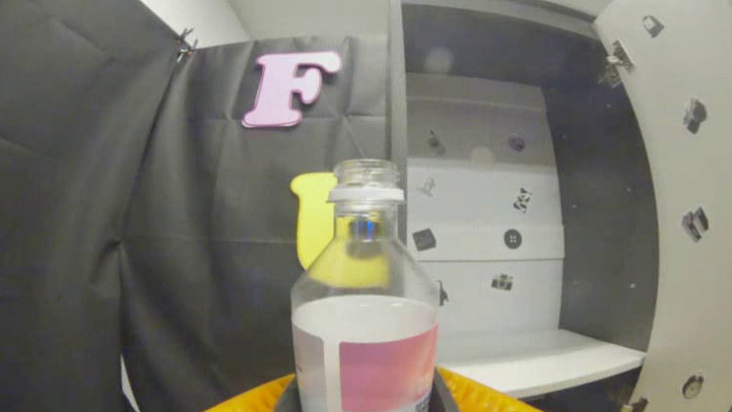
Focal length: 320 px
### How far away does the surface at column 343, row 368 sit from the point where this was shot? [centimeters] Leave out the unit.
9.6

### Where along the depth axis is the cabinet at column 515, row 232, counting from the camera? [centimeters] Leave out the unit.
59.2

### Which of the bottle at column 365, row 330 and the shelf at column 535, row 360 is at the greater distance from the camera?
shelf

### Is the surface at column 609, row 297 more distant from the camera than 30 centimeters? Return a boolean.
True

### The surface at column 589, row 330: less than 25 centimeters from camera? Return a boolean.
False

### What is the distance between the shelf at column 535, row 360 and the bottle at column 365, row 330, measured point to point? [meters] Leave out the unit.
0.428

